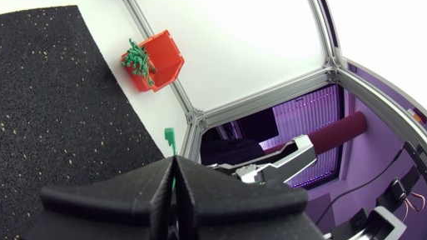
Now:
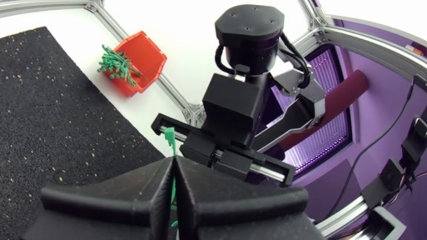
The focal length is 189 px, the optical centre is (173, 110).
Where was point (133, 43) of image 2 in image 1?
[156, 41]
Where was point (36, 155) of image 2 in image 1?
[51, 135]
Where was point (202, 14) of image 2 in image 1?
[227, 27]
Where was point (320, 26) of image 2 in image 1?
[334, 66]
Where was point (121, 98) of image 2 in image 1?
[134, 92]
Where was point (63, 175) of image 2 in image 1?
[73, 158]
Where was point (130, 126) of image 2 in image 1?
[138, 120]
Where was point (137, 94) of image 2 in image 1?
[150, 91]
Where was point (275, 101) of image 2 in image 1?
[274, 121]
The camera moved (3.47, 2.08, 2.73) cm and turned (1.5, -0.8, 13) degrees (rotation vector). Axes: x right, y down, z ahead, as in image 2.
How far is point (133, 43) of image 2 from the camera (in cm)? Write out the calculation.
Same point in image 1: (156, 41)
Lens distortion: small
Without the rotation = (156, 41) rotated by (-1.5, 0.8, -13) degrees = (144, 52)
Parallax in x = 144 - 133 = 11 px
Pixels from centre = 144 - 173 = -29 px
Depth = (focal length × move right - pixels from centre × move ahead) / parallax = (189 × 3.47 - (-29) × 2.73) / 11 = (655.83 - (-79.17)) / 11 = 735 / 11 = 66.8 cm
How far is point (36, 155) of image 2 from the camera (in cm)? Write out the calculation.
Same point in image 1: (51, 135)
Lens distortion: too large to triangulate
Depth ≈ 23.2 cm
